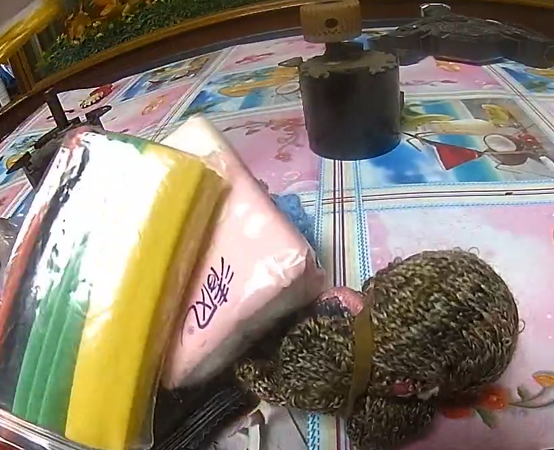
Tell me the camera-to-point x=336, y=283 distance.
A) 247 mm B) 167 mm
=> B
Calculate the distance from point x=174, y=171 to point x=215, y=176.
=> 12 mm.
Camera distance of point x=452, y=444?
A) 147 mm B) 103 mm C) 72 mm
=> B
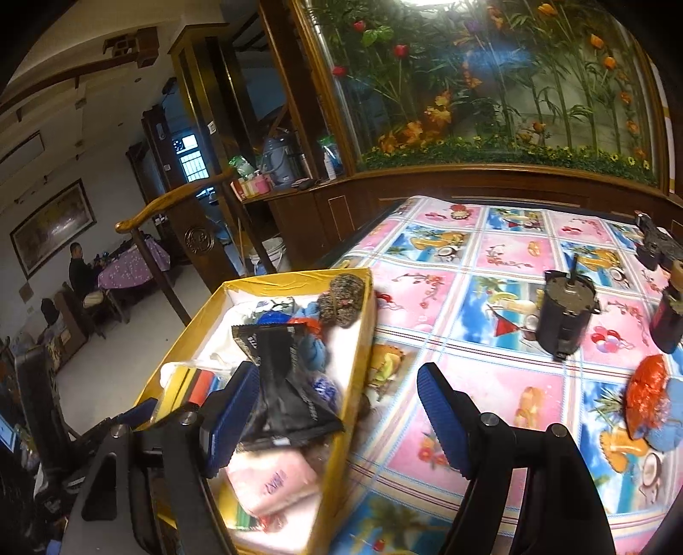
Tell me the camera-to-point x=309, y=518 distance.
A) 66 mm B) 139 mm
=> B
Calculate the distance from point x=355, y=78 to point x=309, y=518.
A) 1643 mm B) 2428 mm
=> A
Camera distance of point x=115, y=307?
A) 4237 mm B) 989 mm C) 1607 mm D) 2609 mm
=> D
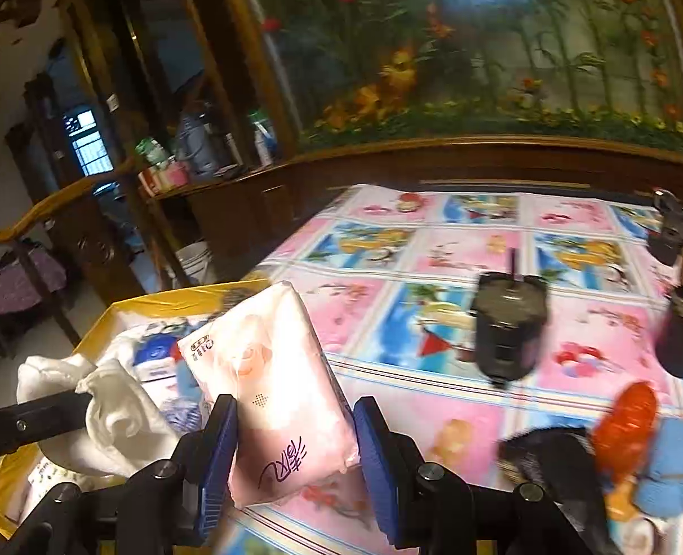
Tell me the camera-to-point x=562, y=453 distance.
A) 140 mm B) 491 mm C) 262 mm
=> A
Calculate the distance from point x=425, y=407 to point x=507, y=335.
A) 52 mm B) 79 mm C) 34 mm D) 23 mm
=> B
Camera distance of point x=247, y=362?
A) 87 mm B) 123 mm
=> B
